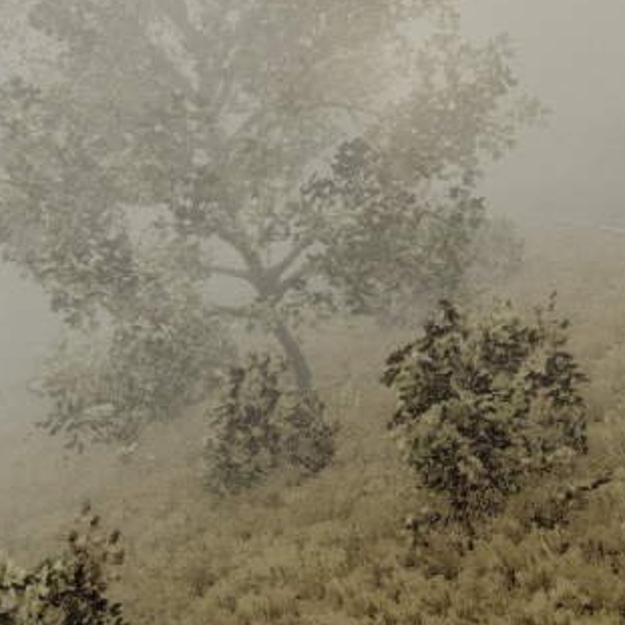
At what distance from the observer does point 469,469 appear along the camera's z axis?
7.68 metres

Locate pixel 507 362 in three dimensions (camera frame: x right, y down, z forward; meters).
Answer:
(2.71, 0.73, 8.79)

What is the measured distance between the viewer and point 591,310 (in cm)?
1589

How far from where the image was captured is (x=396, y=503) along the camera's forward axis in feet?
32.2

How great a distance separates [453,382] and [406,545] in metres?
2.34

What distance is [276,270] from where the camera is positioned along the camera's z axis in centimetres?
1839

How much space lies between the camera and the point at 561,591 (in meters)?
6.70

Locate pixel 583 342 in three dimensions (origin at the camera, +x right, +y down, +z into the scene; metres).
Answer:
(6.04, 0.73, 14.08)

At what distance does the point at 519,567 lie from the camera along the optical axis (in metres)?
7.83

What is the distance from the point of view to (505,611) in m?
6.91

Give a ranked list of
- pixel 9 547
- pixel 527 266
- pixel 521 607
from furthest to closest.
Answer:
pixel 527 266
pixel 9 547
pixel 521 607

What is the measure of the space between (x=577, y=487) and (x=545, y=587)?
1.50 metres

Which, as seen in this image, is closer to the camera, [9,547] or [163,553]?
[163,553]

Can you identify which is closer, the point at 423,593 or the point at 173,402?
the point at 423,593

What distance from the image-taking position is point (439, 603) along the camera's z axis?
25.1ft

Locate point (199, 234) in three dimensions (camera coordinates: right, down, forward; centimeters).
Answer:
(-267, -179, 1568)

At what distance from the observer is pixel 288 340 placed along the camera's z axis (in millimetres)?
18843

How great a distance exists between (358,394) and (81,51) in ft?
31.0

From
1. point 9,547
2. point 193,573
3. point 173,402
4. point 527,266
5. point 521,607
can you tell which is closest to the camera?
point 521,607

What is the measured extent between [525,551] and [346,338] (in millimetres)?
15636

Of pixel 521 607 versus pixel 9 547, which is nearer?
pixel 521 607

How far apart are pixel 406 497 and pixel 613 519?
374 centimetres

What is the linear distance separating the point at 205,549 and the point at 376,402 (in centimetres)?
569
